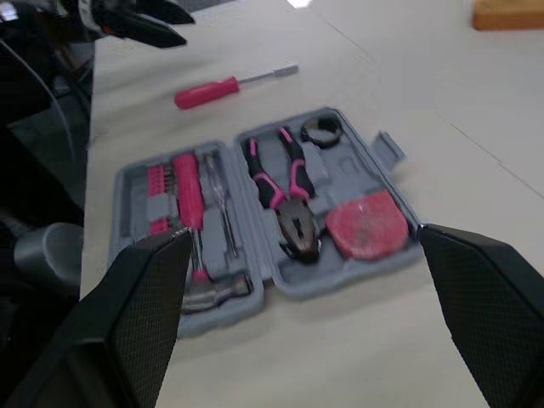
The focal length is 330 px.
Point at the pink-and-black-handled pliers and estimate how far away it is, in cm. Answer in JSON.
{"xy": [295, 220], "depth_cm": 27.7}
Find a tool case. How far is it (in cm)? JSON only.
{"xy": [348, 170], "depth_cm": 31.0}
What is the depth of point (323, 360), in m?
0.218
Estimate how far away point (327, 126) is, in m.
0.359
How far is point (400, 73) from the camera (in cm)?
43.1
